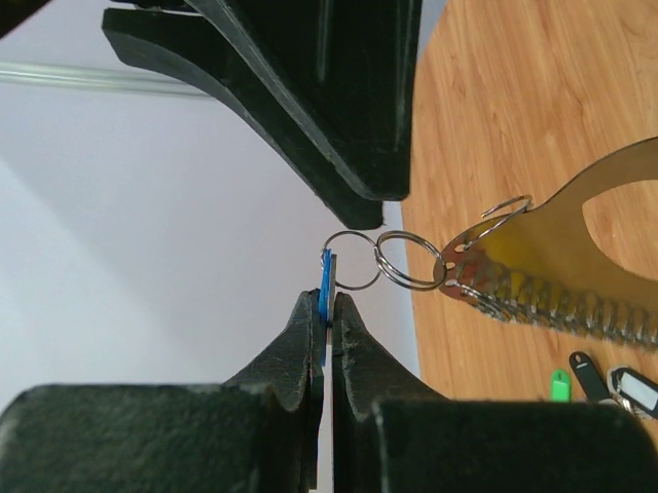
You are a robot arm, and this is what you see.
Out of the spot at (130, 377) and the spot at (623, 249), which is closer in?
The spot at (623, 249) is closest.

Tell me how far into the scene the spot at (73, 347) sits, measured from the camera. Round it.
Estimated at 68 cm.

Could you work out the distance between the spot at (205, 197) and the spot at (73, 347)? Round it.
About 33 cm.

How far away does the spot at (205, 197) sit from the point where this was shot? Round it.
Its depth is about 82 cm.

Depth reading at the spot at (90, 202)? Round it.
The camera is 78 cm from the spot at (90, 202).

